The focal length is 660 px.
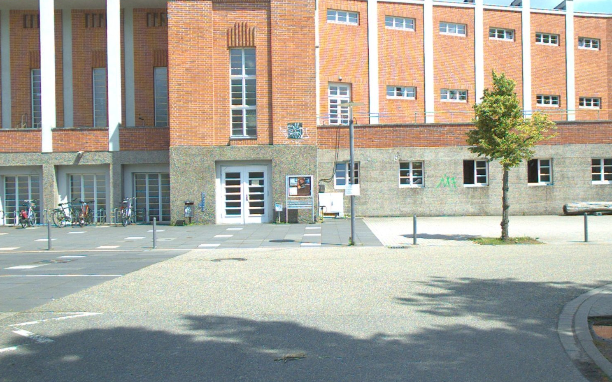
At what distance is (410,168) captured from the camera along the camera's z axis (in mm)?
30510

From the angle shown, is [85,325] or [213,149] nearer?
[85,325]

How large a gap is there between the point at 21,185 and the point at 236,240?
14.9 m

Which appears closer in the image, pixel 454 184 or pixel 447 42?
pixel 454 184

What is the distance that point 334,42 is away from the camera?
31.9 m

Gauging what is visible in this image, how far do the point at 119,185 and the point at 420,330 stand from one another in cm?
2465

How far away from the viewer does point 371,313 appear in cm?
783

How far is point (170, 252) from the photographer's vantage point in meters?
17.7

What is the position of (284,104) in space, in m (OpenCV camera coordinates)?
(-0.89, -3.42, 27.47)

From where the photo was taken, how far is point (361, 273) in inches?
451

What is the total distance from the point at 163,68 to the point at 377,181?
1159 centimetres

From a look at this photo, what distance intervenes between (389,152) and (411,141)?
3.61ft

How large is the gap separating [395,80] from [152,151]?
1241cm

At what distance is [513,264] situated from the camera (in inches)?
499

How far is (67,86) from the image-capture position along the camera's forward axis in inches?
1272

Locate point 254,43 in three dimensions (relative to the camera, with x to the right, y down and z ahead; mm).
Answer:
(-2113, -5818, 27602)

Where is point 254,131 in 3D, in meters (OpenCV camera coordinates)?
(-2.16, -2.39, 28.01)

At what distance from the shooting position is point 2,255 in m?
17.7

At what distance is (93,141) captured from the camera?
29744 millimetres

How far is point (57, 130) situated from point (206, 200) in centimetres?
783

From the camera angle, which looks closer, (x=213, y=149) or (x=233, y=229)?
(x=233, y=229)

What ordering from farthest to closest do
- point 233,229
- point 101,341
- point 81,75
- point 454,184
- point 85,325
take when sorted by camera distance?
point 81,75
point 454,184
point 233,229
point 85,325
point 101,341

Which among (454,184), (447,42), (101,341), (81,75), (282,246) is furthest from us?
(447,42)
